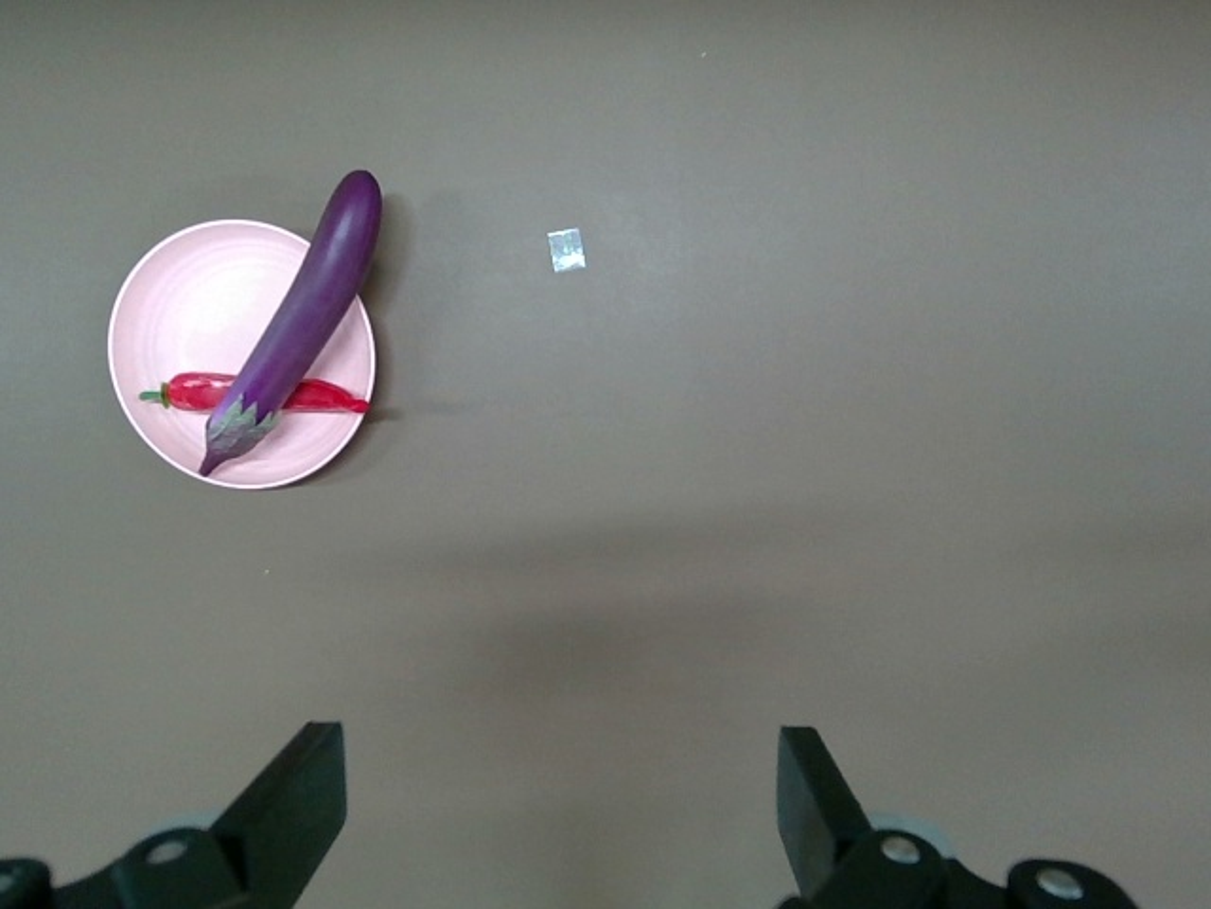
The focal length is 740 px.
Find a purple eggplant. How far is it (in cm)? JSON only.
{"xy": [333, 266], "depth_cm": 50.0}
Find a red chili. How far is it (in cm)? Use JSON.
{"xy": [192, 389], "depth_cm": 53.5}
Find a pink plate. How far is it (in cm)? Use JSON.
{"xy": [199, 298], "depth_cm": 55.2}
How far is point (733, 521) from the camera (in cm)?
58.0
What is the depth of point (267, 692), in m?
0.599
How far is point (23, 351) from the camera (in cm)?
56.2
